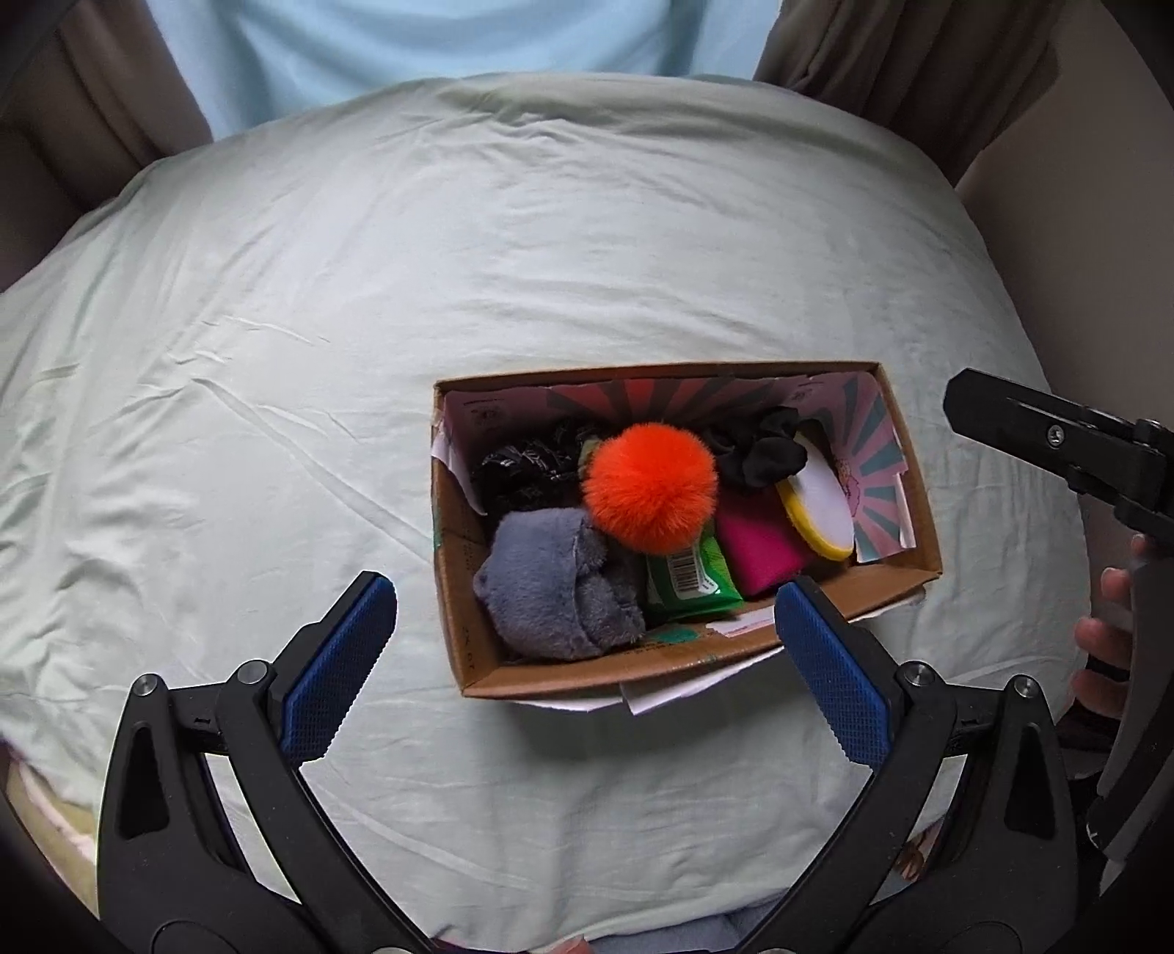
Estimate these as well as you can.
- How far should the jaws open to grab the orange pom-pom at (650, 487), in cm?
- Looks like 7.5 centimeters.
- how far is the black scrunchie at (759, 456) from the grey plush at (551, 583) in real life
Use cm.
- The distance is about 15.4 centimeters.
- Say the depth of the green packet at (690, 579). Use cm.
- It's 27.0 centimeters away.
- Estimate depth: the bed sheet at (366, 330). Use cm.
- 36.5 centimeters or so.
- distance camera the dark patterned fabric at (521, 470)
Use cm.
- Around 27.7 centimeters.
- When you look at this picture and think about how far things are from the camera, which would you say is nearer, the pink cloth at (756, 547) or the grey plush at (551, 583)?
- The grey plush, by the look of it.
